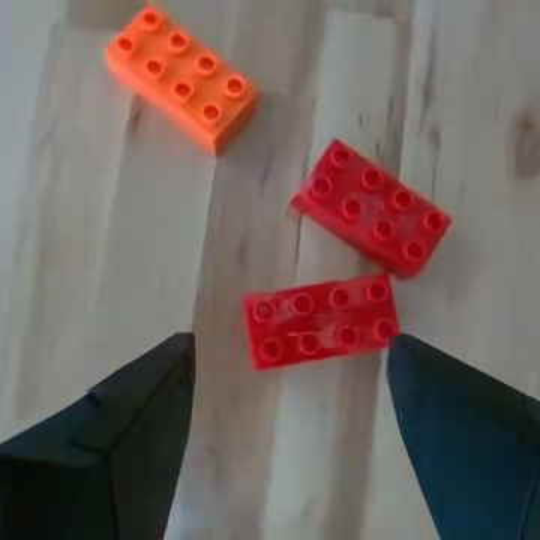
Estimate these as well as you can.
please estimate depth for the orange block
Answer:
213 mm
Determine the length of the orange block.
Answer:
66 mm
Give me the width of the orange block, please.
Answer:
34 mm
